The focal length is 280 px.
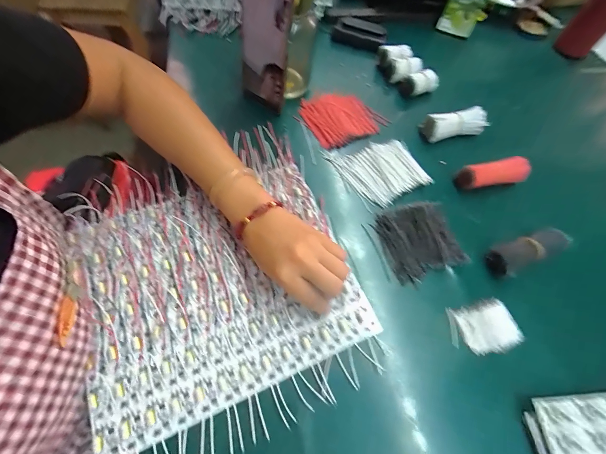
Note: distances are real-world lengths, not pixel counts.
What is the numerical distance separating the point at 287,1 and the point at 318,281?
0.307 metres

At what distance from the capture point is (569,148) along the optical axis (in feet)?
1.933

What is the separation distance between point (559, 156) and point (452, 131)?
36.3cm

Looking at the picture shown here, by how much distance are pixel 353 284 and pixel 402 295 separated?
0.269ft

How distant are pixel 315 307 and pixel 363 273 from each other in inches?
5.14

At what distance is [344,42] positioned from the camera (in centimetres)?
53.0

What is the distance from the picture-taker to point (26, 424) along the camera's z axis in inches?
7.62

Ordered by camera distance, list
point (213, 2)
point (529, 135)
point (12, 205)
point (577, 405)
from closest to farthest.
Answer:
1. point (12, 205)
2. point (577, 405)
3. point (213, 2)
4. point (529, 135)

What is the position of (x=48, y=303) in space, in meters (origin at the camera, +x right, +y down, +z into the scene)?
(-0.192, 0.058, 0.214)

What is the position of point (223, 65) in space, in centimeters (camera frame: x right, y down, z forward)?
(-17.6, -35.8, 62.8)

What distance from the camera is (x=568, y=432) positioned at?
0.267 metres

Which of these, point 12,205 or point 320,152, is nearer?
point 12,205

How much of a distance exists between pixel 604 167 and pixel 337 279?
0.692m

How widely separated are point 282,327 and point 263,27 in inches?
14.34

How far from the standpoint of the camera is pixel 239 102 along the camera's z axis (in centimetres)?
68.5

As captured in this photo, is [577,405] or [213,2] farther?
[213,2]

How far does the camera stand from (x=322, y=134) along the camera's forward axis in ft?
1.416

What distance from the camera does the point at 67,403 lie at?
23.0 centimetres

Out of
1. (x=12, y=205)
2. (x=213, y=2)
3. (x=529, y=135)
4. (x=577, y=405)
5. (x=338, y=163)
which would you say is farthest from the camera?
(x=529, y=135)

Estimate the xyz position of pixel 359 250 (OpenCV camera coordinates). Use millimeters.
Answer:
(77, 33, 384)

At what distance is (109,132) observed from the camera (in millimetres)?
1200

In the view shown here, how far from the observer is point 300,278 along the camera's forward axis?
10.71 inches

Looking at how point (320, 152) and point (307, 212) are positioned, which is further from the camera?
point (320, 152)
